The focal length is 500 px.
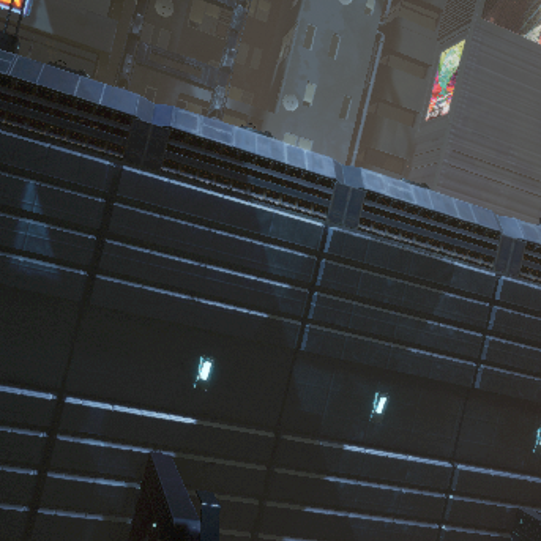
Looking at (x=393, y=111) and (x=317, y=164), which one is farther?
(x=393, y=111)

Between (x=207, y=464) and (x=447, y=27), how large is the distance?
2940 centimetres

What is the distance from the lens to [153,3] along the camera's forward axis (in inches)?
970

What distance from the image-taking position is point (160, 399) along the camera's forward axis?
13090 millimetres

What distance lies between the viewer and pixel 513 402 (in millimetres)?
17302

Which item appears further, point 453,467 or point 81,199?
point 453,467

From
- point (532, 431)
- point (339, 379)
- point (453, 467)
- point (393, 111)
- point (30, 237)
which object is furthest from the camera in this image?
point (393, 111)

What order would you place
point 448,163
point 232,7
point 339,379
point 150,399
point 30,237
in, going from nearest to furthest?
point 30,237 < point 150,399 < point 339,379 < point 232,7 < point 448,163

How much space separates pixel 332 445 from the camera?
14791mm

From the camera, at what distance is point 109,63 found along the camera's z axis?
78.5ft

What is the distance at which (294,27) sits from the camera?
93.7 feet

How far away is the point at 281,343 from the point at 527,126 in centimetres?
2461

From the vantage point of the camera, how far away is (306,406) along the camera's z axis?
14658mm

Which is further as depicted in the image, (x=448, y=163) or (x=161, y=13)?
(x=448, y=163)

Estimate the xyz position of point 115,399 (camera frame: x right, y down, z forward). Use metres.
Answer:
(-4.12, 3.41, 12.87)

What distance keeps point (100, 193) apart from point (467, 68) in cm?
2478

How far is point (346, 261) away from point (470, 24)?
2177 cm

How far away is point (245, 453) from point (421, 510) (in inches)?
238

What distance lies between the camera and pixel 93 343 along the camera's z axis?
40.7ft

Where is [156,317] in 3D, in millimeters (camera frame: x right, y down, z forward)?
(-2995, 1227, 12769)

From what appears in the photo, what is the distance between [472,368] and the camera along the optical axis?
53.8 feet

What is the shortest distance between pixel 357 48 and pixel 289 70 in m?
4.31

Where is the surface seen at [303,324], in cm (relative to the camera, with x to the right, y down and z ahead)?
(84, 153, 1456)
